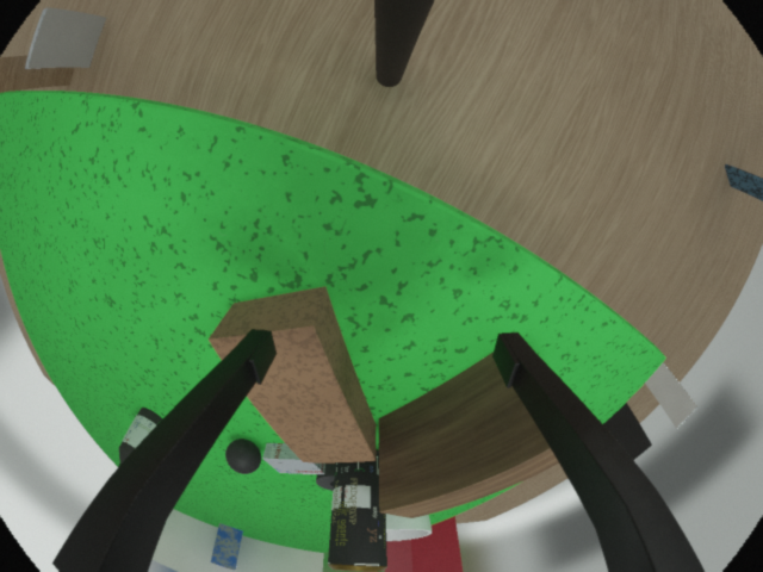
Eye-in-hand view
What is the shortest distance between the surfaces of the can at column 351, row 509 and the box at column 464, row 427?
Approx. 1.6 in
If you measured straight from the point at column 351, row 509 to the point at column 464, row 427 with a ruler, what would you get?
Approx. 5.4 in
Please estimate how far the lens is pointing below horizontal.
Approx. 60°
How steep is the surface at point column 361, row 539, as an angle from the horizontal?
Approx. 90°
